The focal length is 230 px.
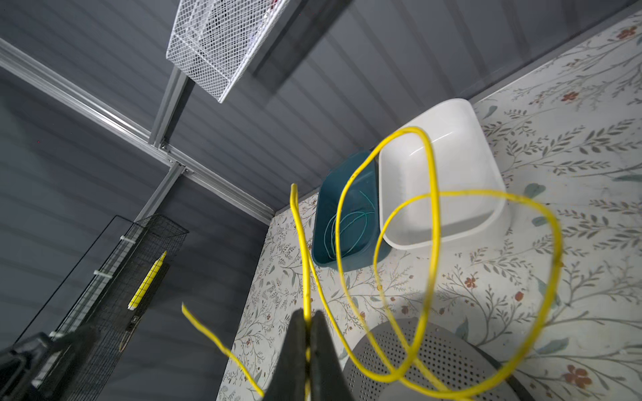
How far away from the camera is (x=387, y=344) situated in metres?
0.265

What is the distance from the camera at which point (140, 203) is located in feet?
2.187

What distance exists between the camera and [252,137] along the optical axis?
2.134 feet

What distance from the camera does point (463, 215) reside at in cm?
33.5

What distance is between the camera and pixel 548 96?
0.328 m

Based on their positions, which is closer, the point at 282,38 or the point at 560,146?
the point at 560,146

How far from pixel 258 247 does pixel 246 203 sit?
0.556 feet

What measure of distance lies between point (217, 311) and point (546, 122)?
33.60 inches

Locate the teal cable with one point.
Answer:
(347,222)

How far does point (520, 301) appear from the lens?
247 millimetres

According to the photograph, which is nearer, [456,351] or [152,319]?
[456,351]

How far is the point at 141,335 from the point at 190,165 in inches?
18.74

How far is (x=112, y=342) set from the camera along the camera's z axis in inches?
20.84

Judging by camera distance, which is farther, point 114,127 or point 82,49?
point 114,127

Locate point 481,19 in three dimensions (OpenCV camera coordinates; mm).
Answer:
(279, -267, 364)

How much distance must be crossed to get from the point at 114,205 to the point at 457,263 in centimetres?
81.2

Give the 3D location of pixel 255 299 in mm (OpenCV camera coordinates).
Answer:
(-164, 295, 681)

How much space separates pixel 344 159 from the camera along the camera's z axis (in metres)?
0.652
